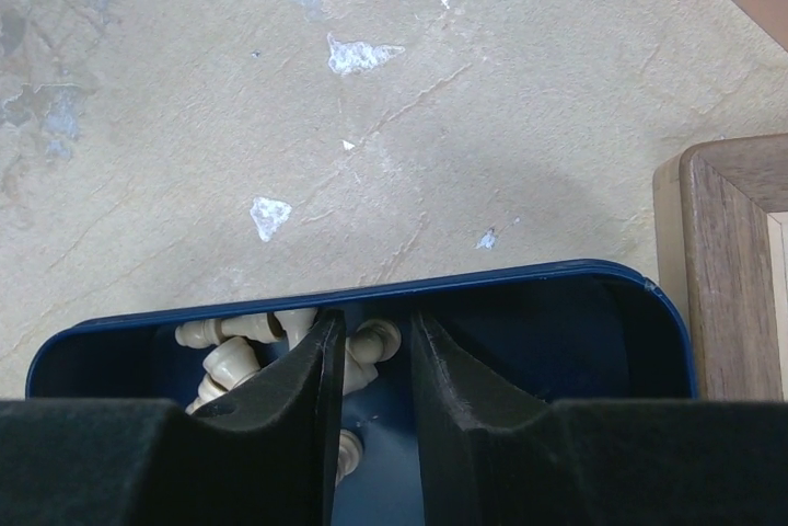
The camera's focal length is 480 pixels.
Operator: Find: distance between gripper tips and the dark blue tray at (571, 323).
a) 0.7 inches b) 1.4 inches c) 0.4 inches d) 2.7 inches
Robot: d)
